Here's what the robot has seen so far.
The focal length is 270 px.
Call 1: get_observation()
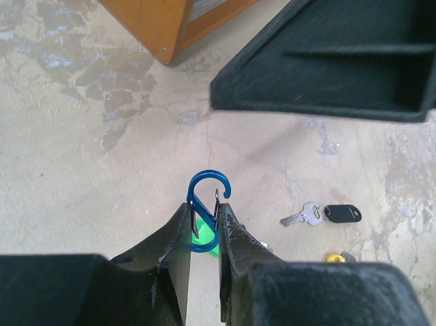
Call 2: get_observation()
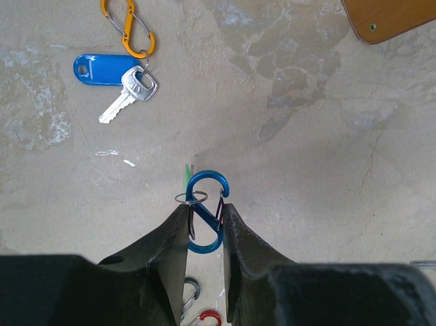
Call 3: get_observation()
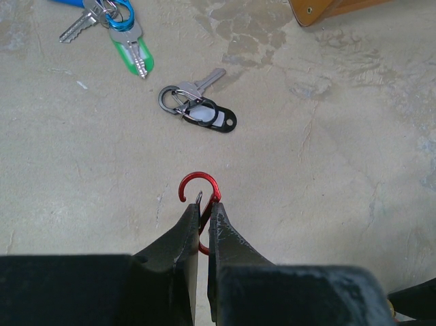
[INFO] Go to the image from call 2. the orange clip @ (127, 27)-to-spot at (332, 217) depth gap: 42 mm
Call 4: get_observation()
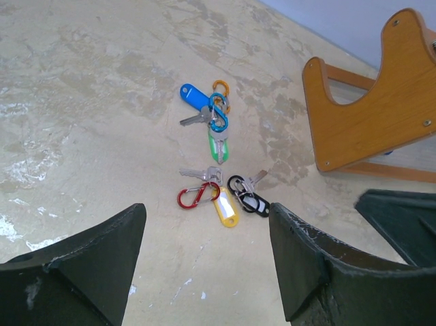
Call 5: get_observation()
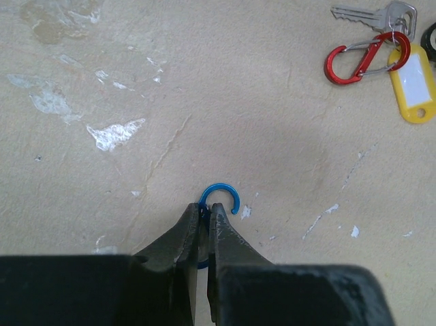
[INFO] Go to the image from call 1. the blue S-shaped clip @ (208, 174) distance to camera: 136 mm
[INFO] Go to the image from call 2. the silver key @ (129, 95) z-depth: 201 mm
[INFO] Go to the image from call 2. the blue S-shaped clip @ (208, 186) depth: 219 mm
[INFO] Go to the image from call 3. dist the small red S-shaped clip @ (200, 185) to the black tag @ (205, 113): 62 mm
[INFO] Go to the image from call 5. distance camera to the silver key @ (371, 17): 156 mm
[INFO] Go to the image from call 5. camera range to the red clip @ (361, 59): 158 mm
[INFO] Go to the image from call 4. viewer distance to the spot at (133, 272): 126 mm
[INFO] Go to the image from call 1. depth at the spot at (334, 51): 96 mm
